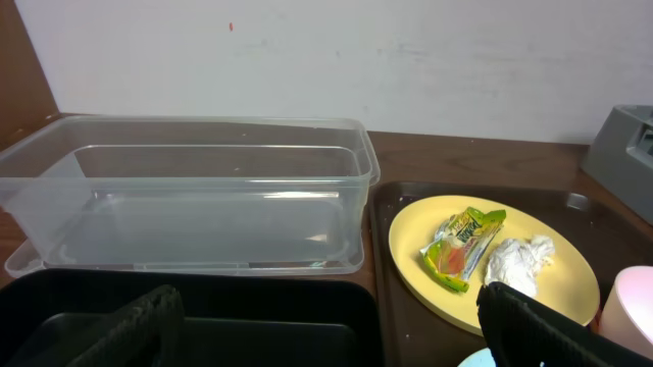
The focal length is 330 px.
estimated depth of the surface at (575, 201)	419 millimetres
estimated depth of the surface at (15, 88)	522 millimetres
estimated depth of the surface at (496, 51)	519 millimetres
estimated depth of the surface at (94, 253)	310 millimetres
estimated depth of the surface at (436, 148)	554 millimetres
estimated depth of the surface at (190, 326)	258 millimetres
